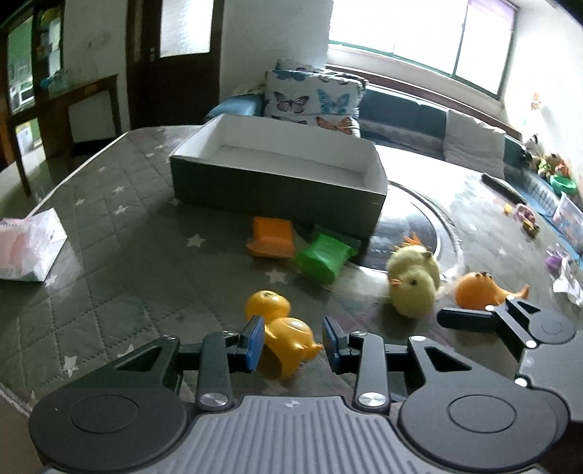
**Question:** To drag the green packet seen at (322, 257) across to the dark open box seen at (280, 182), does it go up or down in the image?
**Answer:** Up.

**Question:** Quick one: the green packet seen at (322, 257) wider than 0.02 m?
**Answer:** Yes.

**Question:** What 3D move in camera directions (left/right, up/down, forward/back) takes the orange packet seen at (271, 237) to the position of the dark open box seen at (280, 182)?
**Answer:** 0.008 m right, 0.064 m up, 0.017 m forward.

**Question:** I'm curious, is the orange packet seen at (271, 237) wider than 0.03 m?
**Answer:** Yes.

